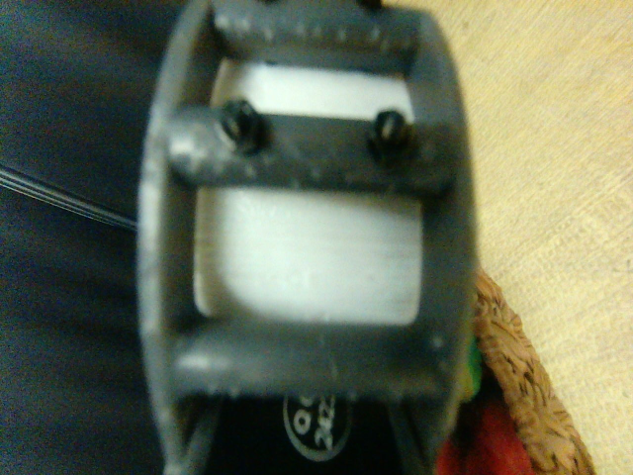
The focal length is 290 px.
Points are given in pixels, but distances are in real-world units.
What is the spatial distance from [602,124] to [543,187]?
39 millimetres

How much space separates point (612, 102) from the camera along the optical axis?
149 mm

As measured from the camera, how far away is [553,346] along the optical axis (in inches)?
5.78

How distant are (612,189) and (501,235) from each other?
5.4 centimetres

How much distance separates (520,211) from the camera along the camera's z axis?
0.176m

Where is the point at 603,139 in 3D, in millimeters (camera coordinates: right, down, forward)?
(155, -40, 149)

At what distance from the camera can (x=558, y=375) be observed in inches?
5.59

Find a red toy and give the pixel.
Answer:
(485,456)

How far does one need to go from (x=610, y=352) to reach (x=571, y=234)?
0.055 meters

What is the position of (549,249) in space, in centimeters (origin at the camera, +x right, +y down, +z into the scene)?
(13.4, 1.6, 15.9)

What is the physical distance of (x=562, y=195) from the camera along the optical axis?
6.28 inches

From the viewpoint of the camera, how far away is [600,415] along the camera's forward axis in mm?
126

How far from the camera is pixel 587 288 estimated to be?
141 mm

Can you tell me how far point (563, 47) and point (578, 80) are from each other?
0.026 meters

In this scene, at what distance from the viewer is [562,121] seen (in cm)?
16.8
